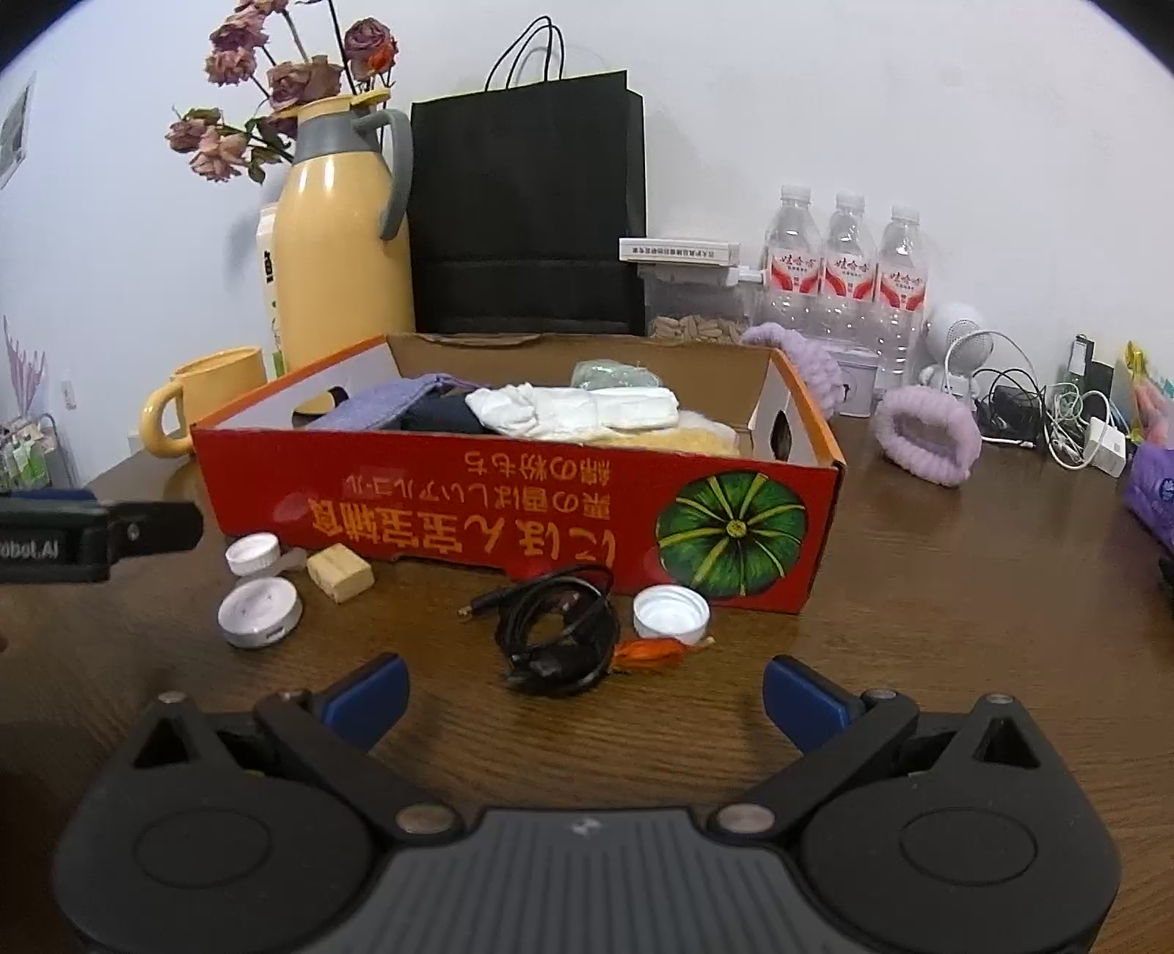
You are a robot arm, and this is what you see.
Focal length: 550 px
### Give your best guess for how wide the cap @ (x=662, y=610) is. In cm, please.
Close to 3.0 cm.

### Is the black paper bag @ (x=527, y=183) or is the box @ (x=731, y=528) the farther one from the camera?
The black paper bag is more distant.

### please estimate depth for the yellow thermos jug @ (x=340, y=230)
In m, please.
The yellow thermos jug @ (x=340, y=230) sits about 0.385 m away.

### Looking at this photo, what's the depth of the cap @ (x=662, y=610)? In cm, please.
21.0 cm, roughly.

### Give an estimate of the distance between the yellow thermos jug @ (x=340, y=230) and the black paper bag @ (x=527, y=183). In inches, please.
Around 7.6 in.

